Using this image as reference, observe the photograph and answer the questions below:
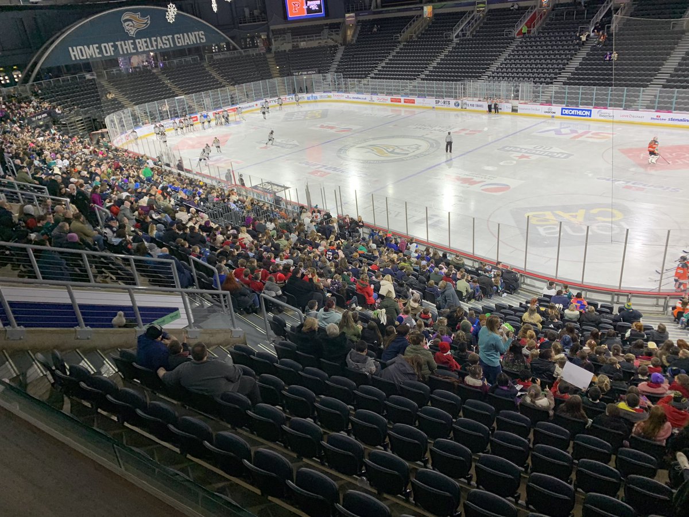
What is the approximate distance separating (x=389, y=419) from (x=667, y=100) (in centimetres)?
3042

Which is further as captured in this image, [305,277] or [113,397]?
[305,277]

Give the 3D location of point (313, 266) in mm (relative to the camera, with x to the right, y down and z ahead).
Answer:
(-745, 188, 12695)

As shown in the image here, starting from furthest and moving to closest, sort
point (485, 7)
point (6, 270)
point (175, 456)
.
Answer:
point (485, 7)
point (6, 270)
point (175, 456)

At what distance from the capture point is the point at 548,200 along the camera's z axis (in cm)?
2066

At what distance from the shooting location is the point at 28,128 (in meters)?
27.0

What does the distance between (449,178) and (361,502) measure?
21.5 m

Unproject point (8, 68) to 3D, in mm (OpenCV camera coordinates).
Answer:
(-24610, -13958, 38375)

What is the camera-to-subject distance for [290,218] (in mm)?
19891

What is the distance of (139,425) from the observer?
17.5ft

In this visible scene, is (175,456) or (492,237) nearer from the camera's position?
(175,456)

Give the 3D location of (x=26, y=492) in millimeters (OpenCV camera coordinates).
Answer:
(-2552, 1876, 4195)

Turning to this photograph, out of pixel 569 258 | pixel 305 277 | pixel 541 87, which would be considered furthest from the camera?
pixel 541 87

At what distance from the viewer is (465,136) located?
32.0 metres

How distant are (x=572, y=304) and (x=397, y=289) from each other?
4041 millimetres

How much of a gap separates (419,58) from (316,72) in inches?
421

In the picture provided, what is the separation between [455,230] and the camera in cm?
1906

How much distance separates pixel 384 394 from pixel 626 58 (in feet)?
103

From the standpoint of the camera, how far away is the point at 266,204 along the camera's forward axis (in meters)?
21.0

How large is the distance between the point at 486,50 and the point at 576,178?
2392 centimetres

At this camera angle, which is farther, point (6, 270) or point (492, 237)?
point (492, 237)

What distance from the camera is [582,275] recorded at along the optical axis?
14.4 m

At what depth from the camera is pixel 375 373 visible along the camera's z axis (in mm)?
7414
